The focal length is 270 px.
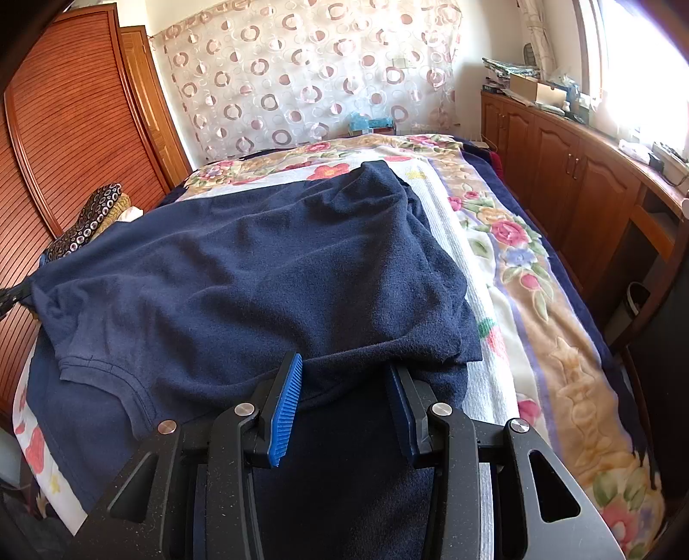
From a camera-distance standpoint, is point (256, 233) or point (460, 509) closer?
point (460, 509)

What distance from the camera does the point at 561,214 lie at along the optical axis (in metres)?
0.972

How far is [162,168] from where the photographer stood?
3.846ft

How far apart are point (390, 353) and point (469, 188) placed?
0.963 metres

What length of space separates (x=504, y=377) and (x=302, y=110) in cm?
219.6

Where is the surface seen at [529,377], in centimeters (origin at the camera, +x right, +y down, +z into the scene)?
(31.7, 13.7, 36.8)

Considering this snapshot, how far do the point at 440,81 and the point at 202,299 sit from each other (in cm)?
212.8

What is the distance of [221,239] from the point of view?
22.0 cm

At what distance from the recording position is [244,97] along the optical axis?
1611 mm

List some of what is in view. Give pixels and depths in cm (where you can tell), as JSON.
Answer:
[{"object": "floral-blanketed bed", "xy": [538, 302], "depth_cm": 45.7}, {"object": "navy garment", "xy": [259, 267]}, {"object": "wooden wardrobe", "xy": [73, 142]}]

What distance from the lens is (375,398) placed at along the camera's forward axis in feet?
0.380

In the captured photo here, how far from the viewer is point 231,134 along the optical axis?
1.852 meters

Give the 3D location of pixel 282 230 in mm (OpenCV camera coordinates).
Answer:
(-47, -53, 209)

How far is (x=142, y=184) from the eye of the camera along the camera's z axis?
40.92 inches

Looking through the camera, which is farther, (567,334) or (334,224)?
(567,334)

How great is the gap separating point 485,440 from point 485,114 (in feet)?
7.290

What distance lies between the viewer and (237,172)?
1.289 meters

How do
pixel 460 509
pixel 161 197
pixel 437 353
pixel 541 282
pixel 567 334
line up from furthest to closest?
pixel 161 197, pixel 541 282, pixel 567 334, pixel 437 353, pixel 460 509
